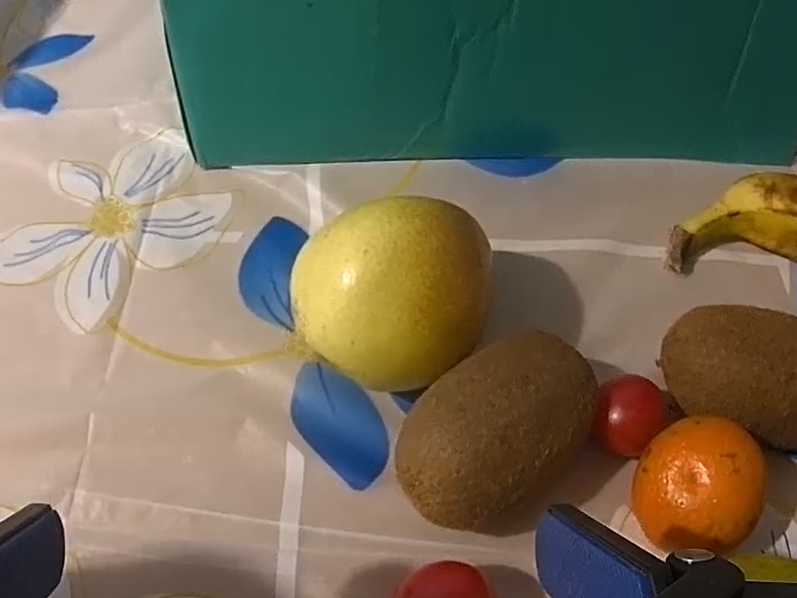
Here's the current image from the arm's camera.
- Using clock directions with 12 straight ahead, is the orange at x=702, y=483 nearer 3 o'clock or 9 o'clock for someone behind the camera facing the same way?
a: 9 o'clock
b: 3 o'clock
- b
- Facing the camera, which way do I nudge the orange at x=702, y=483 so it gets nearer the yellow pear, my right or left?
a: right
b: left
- a
